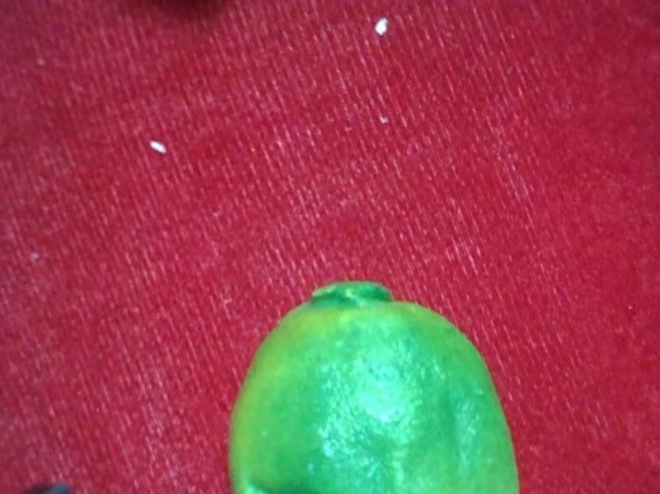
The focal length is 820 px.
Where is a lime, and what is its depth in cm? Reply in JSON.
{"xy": [374, 479], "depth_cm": 15.5}
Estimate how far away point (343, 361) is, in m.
0.159
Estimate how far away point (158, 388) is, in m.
0.218
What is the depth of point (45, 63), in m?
0.222
